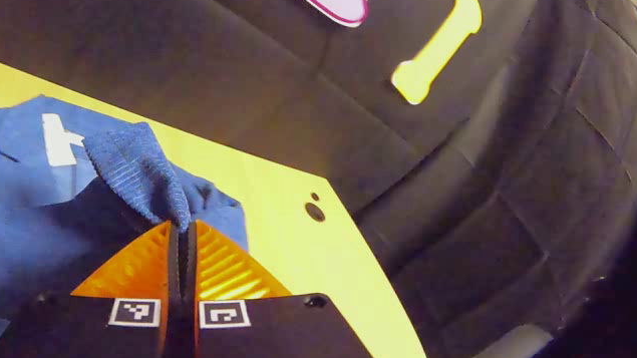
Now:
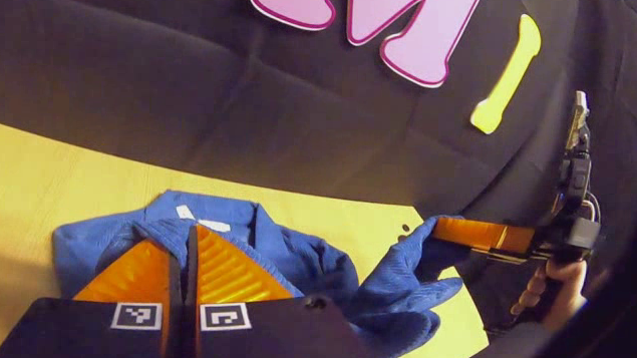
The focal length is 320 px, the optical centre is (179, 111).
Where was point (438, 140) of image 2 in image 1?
[353, 97]
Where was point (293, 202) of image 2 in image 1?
[186, 141]
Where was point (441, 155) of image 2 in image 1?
[360, 115]
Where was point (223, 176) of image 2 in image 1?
[108, 100]
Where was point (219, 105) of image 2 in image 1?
[104, 10]
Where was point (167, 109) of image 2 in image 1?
[51, 11]
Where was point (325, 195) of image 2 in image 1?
[224, 141]
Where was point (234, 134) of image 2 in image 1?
[118, 47]
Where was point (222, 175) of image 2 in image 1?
[107, 99]
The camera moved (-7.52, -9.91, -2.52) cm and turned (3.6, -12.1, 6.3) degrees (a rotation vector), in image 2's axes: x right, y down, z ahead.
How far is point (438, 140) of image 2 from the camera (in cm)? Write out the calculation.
Match in image 1: (353, 97)
Lens distortion: too large to triangulate
Estimated depth ≈ 42.9 cm
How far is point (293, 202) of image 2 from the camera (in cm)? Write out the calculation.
Match in image 1: (186, 141)
Lens distortion: too large to triangulate
Estimated depth ≈ 51.7 cm
